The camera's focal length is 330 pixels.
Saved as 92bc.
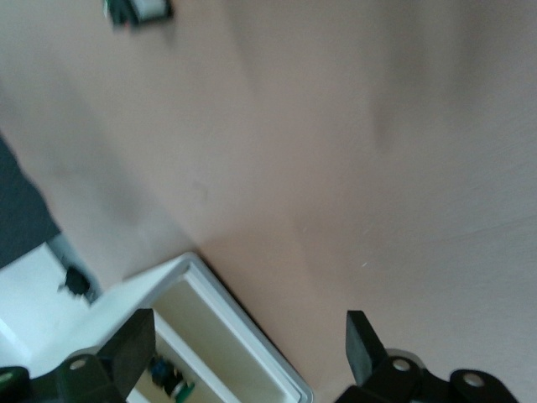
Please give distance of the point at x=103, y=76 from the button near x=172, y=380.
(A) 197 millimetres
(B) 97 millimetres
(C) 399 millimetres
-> C
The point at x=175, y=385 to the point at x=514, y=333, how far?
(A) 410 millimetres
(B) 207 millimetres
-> A
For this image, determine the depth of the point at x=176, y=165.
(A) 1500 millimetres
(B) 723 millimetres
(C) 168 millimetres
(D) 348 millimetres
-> D
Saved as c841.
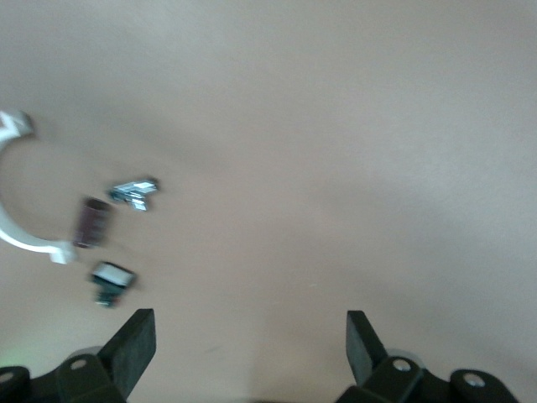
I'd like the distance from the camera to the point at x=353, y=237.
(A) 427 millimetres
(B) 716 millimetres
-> A
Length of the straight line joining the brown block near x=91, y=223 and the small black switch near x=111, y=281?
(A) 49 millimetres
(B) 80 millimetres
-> B
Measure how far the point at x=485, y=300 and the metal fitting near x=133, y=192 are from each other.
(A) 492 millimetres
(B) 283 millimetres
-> A
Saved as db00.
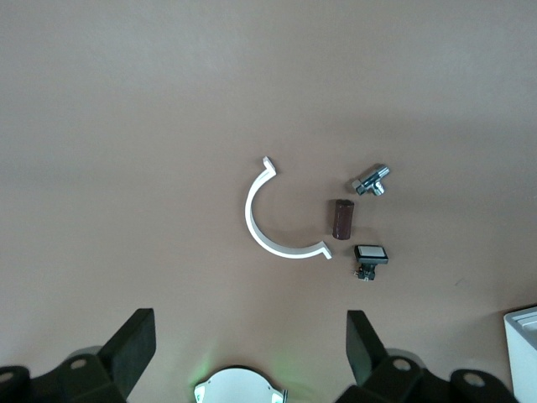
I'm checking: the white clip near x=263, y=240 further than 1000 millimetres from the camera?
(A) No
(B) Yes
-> A
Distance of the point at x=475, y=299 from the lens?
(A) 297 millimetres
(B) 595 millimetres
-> B
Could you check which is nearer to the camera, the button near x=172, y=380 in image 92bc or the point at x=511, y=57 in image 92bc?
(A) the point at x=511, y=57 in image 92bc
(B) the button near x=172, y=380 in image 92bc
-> A
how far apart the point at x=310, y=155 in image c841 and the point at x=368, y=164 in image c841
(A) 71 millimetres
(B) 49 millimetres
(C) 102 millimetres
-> A
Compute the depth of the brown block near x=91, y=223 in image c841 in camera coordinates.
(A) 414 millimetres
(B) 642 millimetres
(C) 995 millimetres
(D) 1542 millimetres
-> A
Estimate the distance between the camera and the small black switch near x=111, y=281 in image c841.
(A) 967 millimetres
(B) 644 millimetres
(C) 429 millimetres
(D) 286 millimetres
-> C
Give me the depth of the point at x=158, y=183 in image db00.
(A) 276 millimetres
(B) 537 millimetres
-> B
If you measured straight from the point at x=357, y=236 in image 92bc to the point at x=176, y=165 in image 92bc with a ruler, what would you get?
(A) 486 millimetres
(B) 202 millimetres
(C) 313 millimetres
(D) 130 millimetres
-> B
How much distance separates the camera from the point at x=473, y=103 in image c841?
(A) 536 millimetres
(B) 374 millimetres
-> B
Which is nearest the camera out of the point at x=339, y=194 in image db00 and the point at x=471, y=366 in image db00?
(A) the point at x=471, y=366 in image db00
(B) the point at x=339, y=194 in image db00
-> B
